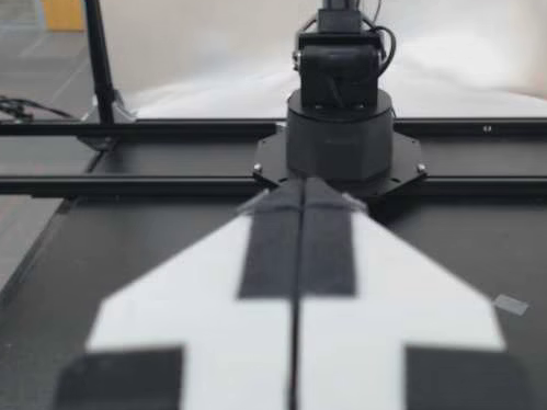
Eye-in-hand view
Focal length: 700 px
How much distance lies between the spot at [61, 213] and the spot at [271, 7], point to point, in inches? 16.1 in or so.
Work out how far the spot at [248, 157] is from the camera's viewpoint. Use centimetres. About 92.4 cm from the camera.
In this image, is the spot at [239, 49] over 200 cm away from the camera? no
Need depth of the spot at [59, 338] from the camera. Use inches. Depth: 23.9 in.
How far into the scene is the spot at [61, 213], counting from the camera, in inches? Estimated at 31.9 in.
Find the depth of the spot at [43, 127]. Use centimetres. 100.9 cm or so.
